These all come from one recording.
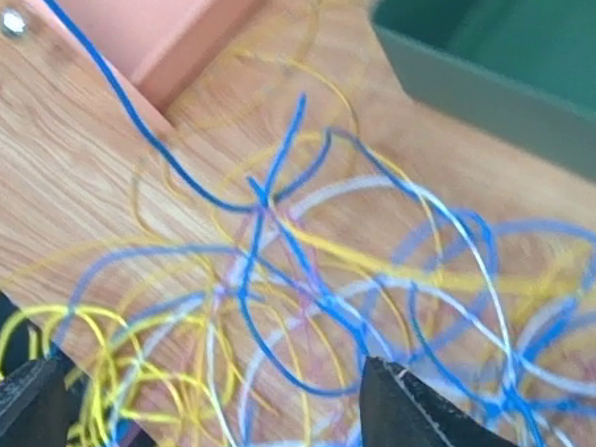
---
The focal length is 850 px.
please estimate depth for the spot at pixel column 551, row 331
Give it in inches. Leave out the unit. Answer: 13.5
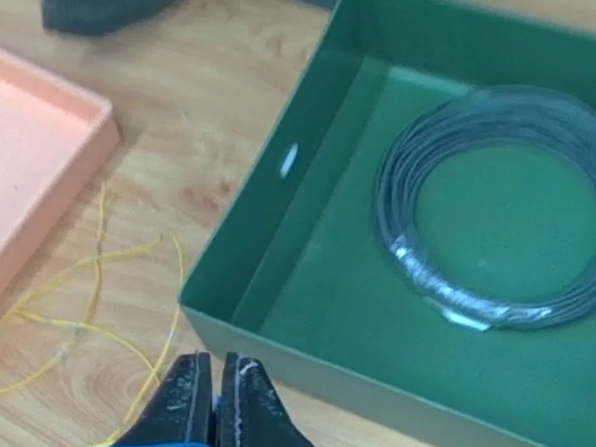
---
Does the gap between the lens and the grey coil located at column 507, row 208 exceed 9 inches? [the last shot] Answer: yes
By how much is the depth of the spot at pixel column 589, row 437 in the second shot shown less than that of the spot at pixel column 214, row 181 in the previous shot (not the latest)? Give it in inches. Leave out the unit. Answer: 2.9
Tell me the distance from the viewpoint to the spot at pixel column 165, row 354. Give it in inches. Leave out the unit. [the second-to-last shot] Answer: 15.5
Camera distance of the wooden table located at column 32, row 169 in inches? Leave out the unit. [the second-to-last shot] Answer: 18.7
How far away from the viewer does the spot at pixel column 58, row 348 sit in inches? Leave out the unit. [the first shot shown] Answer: 16.5
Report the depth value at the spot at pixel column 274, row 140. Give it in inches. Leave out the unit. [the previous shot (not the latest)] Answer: 16.8
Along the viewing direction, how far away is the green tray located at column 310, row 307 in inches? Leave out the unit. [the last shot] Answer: 15.5
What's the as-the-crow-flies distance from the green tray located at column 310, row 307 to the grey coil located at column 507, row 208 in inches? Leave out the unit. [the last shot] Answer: 4.1
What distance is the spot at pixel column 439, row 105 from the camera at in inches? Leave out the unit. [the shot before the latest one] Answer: 15.4
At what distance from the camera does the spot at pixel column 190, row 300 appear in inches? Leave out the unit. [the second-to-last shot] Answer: 15.9
